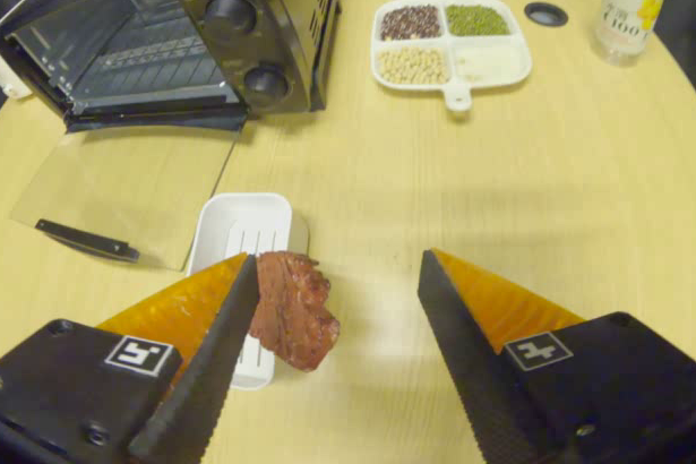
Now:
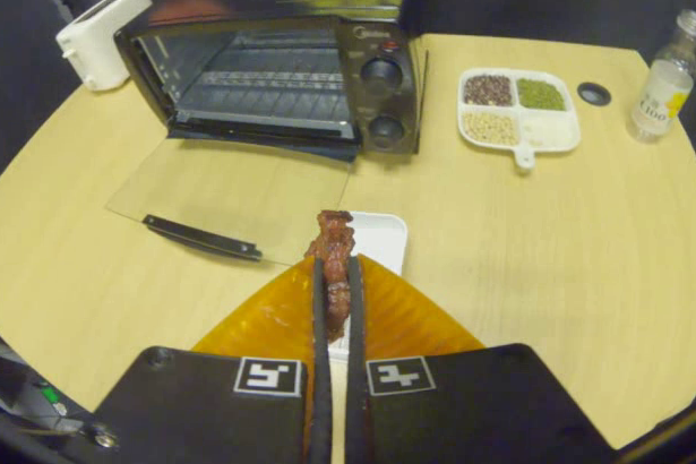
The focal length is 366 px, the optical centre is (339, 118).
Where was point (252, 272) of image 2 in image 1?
[146, 272]
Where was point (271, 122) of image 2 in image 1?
[154, 98]
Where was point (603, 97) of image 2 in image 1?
[558, 18]
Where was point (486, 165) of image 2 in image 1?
[410, 113]
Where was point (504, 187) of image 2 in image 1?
[435, 138]
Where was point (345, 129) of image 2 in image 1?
[227, 92]
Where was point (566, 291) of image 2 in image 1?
[538, 275]
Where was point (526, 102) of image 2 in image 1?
[458, 30]
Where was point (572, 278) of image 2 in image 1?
[544, 256]
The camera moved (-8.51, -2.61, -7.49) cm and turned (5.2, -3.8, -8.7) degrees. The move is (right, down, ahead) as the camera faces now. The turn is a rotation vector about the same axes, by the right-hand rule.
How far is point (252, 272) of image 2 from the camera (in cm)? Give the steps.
Same point in image 1: (146, 272)
Lens distortion: too large to triangulate
Depth ≈ 32.4 cm
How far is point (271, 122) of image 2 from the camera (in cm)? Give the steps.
Same point in image 1: (154, 98)
Lens distortion: too large to triangulate
Depth ≈ 43.9 cm
